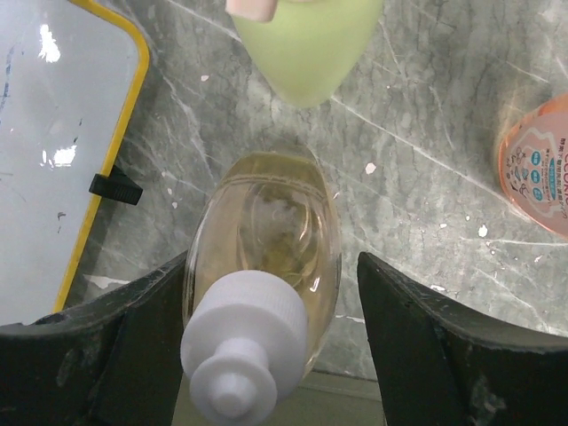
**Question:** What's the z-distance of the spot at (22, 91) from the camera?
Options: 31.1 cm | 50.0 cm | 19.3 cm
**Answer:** 19.3 cm

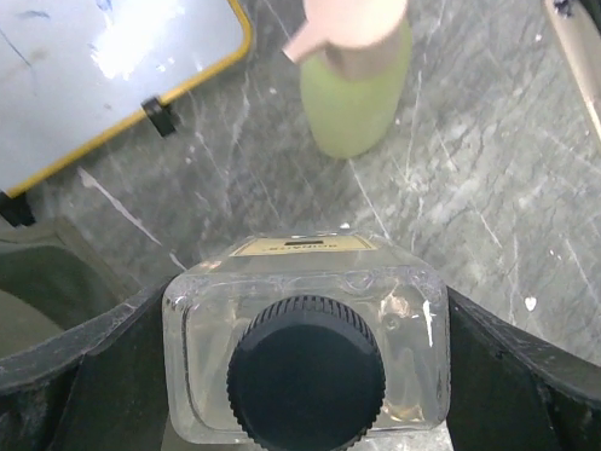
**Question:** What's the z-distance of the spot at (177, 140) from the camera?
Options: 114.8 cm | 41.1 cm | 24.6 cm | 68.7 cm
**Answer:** 41.1 cm

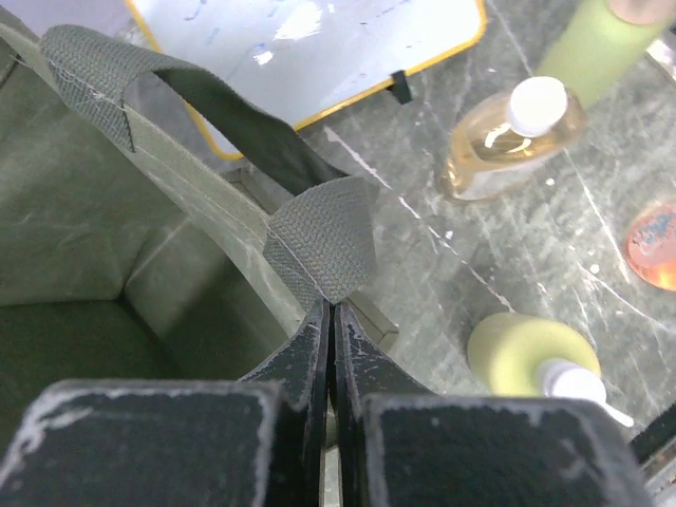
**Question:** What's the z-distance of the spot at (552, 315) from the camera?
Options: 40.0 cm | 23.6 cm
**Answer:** 40.0 cm

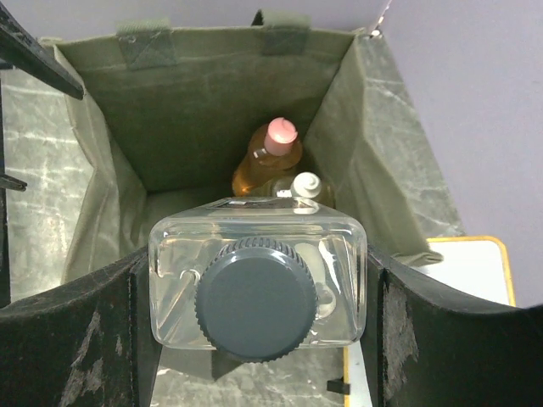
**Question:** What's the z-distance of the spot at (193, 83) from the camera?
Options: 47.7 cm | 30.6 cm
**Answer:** 30.6 cm

